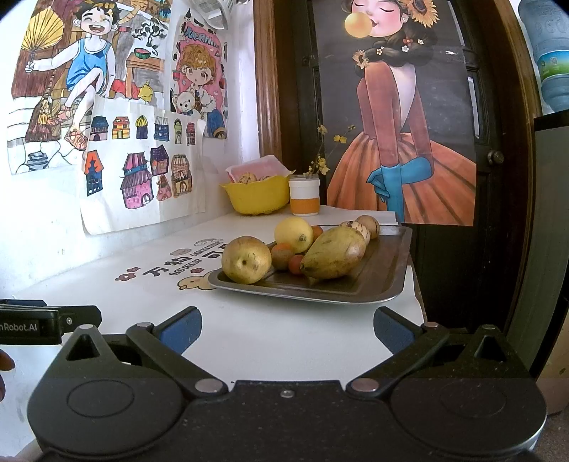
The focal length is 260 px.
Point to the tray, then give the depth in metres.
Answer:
(373, 284), 0.260 metres

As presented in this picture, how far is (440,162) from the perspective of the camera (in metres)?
0.819

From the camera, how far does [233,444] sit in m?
0.038

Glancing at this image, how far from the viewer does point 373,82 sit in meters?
0.817

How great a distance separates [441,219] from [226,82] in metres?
0.892

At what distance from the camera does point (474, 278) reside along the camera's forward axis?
88.0 cm

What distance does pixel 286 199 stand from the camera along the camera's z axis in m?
0.724

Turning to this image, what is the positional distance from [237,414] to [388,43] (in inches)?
44.91

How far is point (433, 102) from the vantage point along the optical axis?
761 mm

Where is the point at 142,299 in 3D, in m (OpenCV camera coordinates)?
(-0.156, 0.058, 0.253)

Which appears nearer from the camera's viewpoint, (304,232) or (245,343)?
(245,343)

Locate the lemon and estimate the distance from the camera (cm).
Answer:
[293,234], 36.3 cm

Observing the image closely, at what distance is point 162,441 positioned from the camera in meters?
0.036

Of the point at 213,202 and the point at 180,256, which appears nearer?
the point at 180,256

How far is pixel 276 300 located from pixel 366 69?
961mm

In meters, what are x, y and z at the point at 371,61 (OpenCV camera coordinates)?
(0.316, -0.698, 0.792)

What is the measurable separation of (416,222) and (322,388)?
0.991 metres

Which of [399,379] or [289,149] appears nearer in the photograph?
[399,379]

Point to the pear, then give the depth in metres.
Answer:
(246, 260), 0.263 metres

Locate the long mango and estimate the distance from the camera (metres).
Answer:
(334, 253), 0.261 metres

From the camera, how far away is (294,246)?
1.200 feet
